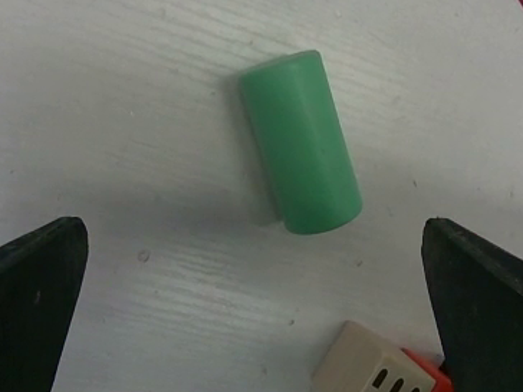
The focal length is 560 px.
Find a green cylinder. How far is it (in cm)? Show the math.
Pixel: (288, 96)
Endpoints: (277, 60), (326, 230)
Size in pixels = √((326 − 277)² + (230 − 60)²) = 177 px
True size ≈ 5.8 cm
Depth = focal length × true size / size in pixels = 560 × 5.8 / 177 = 18.4 cm
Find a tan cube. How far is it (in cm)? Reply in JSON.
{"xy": [371, 382], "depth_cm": 20.0}
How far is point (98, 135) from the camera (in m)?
0.186
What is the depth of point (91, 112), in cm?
18.5
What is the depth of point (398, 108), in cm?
22.3
